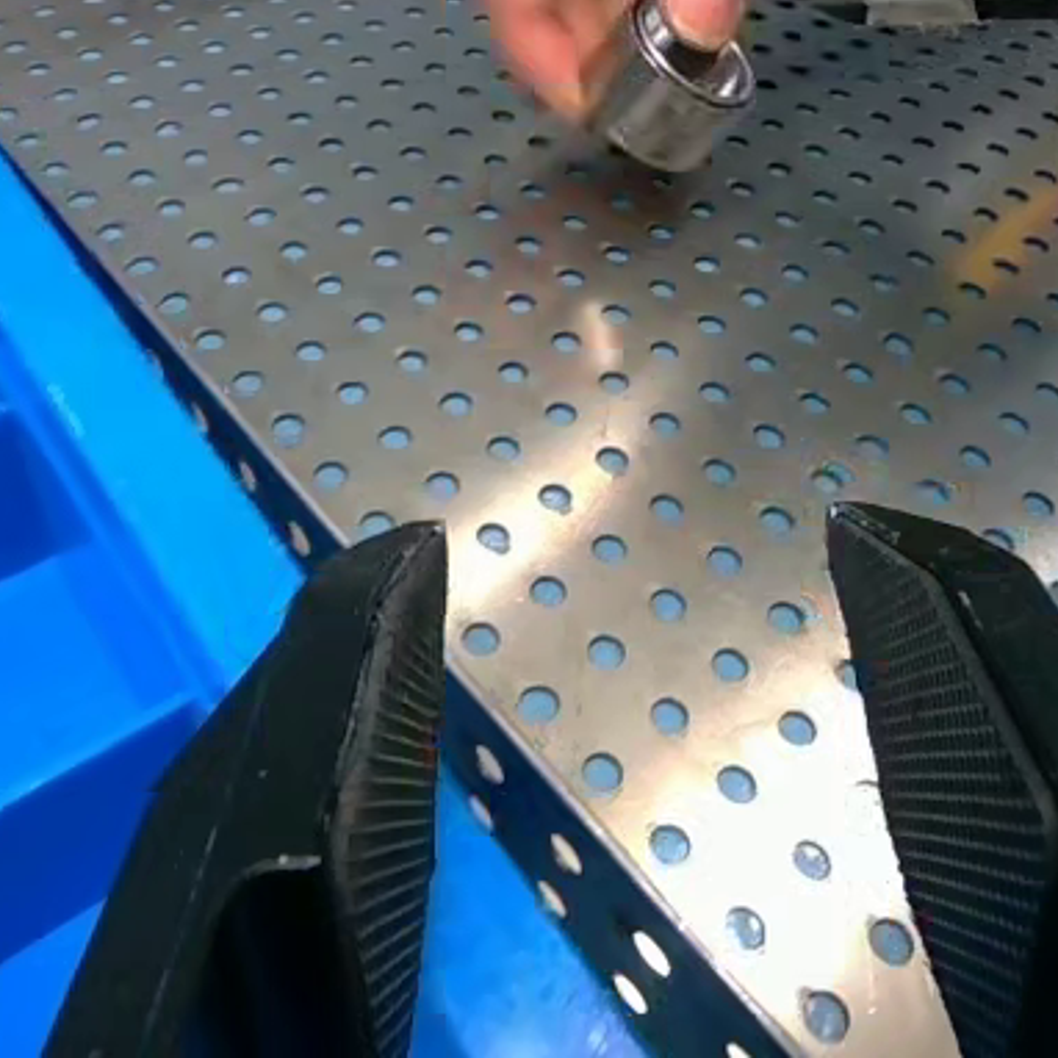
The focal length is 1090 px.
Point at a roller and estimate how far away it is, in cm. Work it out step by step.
Pixel: (666, 81)
Edge pixels: (607, 56), (725, 123)
Size in the image = √((725 - 607)² + (123 - 56)²) = 136 px
Real size ≈ 3.2 cm
Depth = focal length × real size / size in the image = 1090 × 3.2 / 136 = 25.6 cm
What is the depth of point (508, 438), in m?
0.231
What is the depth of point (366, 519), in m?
0.214
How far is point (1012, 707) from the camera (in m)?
0.070
